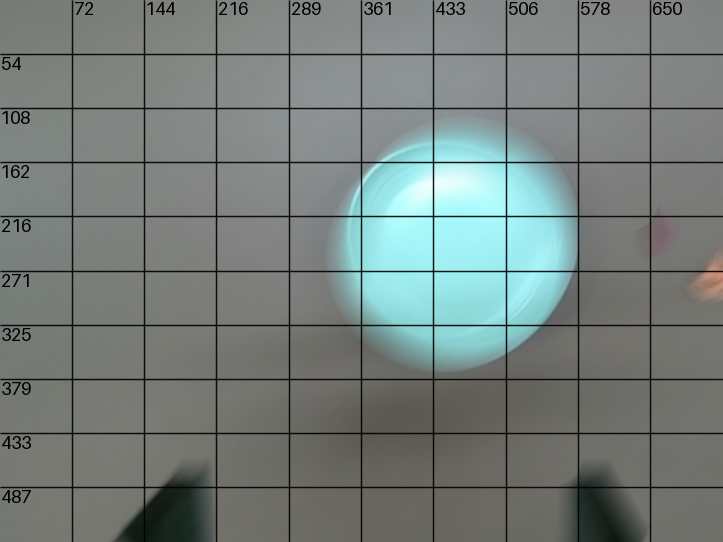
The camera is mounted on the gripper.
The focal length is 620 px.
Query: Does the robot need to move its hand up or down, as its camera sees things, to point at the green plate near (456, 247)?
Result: up
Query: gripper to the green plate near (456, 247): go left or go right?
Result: right
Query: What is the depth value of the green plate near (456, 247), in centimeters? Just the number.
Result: 54.8
